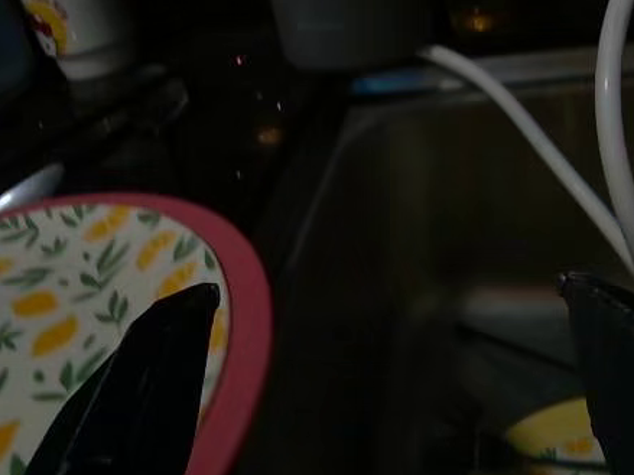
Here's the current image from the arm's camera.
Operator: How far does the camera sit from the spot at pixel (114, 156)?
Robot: 32.6 cm.
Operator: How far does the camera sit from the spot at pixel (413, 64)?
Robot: 39.0 cm.
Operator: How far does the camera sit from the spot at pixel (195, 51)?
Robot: 50.3 cm.
